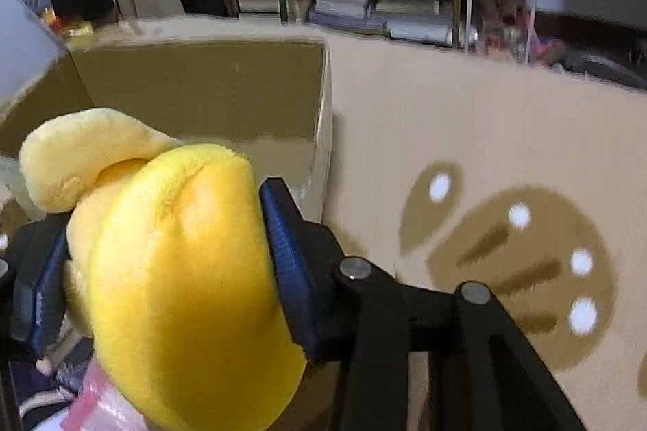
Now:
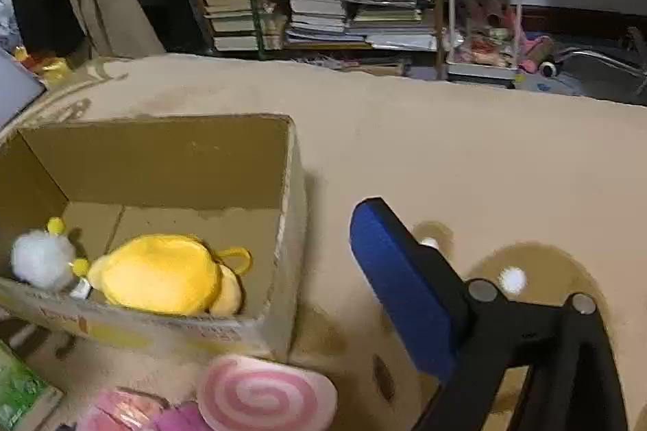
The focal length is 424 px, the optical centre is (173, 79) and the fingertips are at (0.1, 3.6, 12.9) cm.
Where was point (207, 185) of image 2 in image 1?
[244, 110]
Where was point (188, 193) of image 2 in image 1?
[225, 119]
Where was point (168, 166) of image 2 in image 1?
[210, 89]
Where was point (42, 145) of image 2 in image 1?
[88, 69]
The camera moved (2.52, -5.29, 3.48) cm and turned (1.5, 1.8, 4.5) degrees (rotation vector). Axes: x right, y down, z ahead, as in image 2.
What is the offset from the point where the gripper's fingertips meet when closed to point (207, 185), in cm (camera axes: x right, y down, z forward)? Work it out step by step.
In image 1: (244, 110)
Lens distortion: small
With the camera's turn undone = (244, 110) rotated by (-1.5, -1.8, -4.5) degrees = (233, 116)
Parallax in y = 116 - 185 = -69 px
Pixels from centre = 116 - 79 = 37 px
Depth = (focal length × move down - pixels from centre × move ahead) / parallax = (424 × (-5.29) - 37 × 3.48) / (-69) = (-2242.96 - 128.76) / (-69) = -2371.72 / (-69) = 34.4 cm
Right of the camera ≈ 2.8 cm
Down from the camera ≈ 8.8 cm
From the fingertips = (right, down, depth) - fingertips = (2.8, 8.8, 34.4) - (0.1, 3.6, 12.9) = (2.7, 5.2, 21.5) cm
Between the fingers? no
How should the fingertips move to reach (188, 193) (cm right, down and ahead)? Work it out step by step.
In image 1: (225, 119)
Lens distortion: small
With the camera's turn undone = (225, 119) rotated by (-1.5, -1.8, -4.5) degrees = (215, 126)
Parallax in y = 126 - 193 = -67 px
Pixels from centre = 126 - 79 = 47 px
Depth = (focal length × move down - pixels from centre × move ahead) / parallax = (424 × (-5.29) - 47 × 3.48) / (-67) = (-2242.96 - 163.56) / (-67) = -2406.52 / (-67) = 35.9 cm
Right of the camera ≈ 1.3 cm
Down from the camera ≈ 9.9 cm
From the fingertips = (right, down, depth) - fingertips = (1.3, 9.9, 35.9) - (0.1, 3.6, 12.9) = (1.2, 6.3, 23.0) cm
Between the fingers? no
